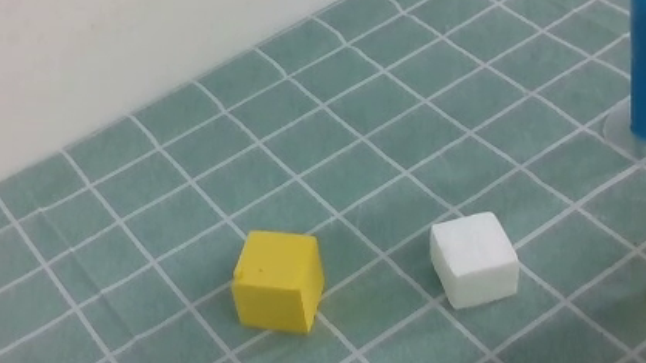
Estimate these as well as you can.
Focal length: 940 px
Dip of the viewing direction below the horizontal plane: 42 deg
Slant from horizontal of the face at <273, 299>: 90 deg
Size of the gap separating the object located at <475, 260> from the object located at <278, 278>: 54 millimeters
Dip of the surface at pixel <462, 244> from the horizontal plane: 1 deg
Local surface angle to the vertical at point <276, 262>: 89 deg
